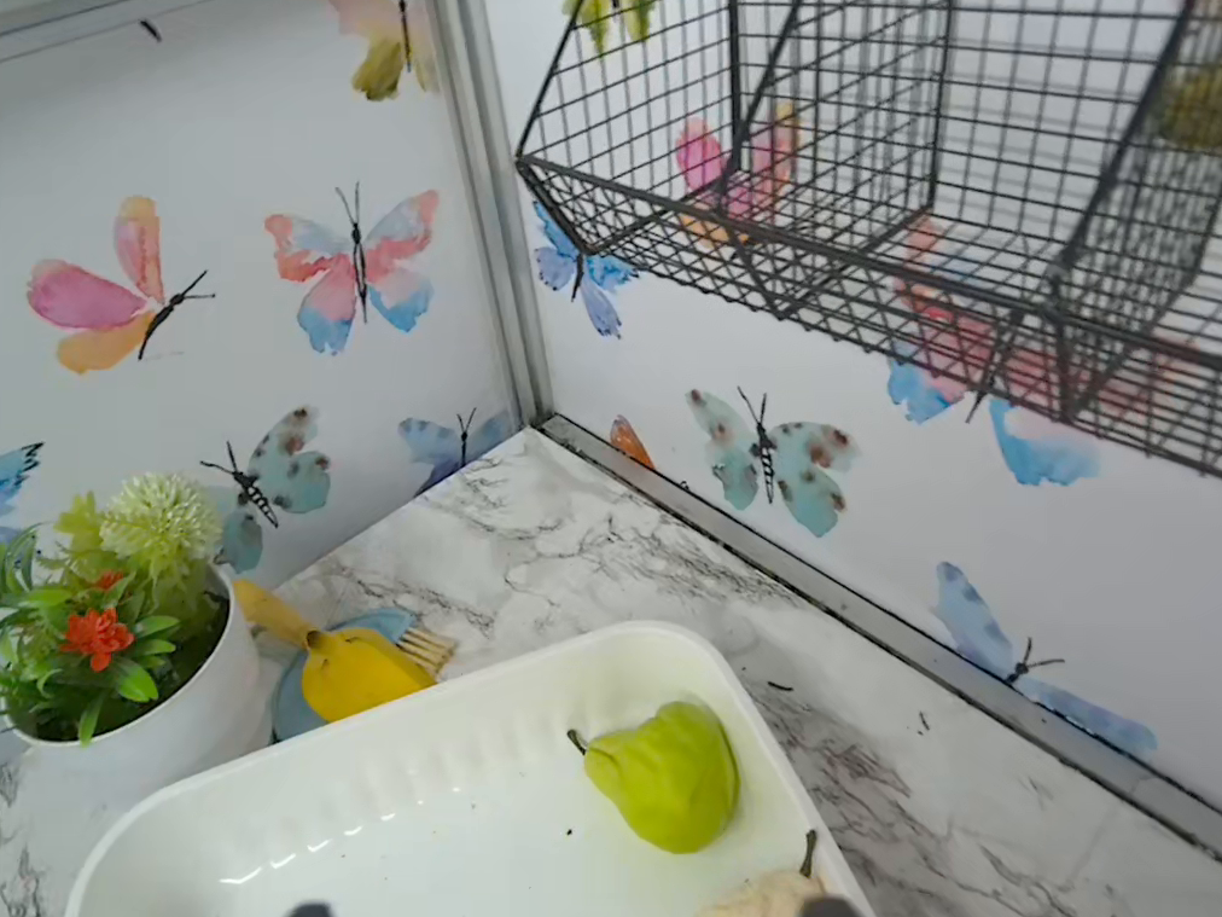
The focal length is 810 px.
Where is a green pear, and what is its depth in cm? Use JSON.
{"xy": [659, 765], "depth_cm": 41.2}
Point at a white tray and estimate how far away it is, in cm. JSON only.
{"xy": [426, 816], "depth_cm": 47.5}
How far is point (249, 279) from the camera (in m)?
0.605
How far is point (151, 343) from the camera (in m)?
0.579
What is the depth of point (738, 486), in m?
0.630
